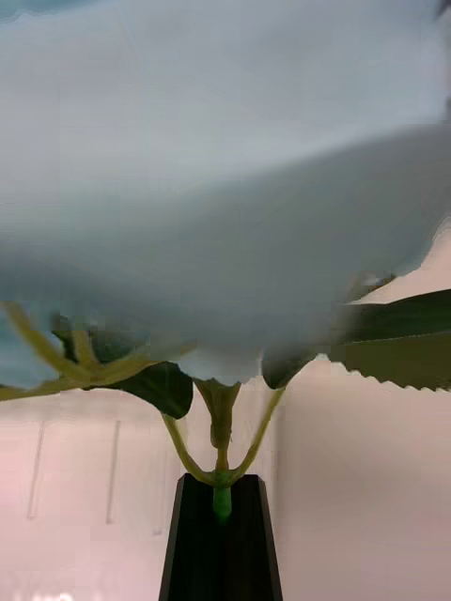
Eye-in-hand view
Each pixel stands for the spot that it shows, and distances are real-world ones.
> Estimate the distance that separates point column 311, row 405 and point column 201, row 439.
~0.092 metres.
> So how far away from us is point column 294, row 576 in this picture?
~0.270 metres.
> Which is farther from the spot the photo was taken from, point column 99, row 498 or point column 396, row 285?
Point column 396, row 285.
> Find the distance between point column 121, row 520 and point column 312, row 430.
~0.160 metres.
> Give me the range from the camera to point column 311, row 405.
~0.299 metres.
